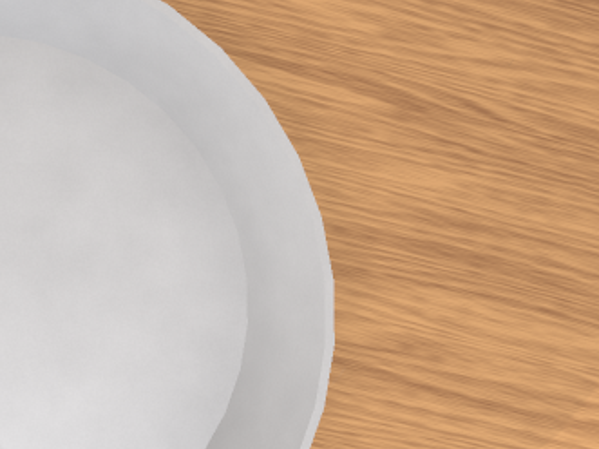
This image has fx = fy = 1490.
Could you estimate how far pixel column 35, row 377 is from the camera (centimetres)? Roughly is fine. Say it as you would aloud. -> fifty-two centimetres
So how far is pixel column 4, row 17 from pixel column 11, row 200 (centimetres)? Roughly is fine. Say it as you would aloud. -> six centimetres
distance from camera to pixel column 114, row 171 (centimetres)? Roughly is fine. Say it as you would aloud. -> fifty-two centimetres
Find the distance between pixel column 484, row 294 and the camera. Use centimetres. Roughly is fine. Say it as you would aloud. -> fifty-three centimetres
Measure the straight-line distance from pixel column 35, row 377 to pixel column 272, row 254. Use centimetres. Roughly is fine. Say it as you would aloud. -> nine centimetres
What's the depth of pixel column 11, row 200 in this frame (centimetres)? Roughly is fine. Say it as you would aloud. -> fifty-one centimetres
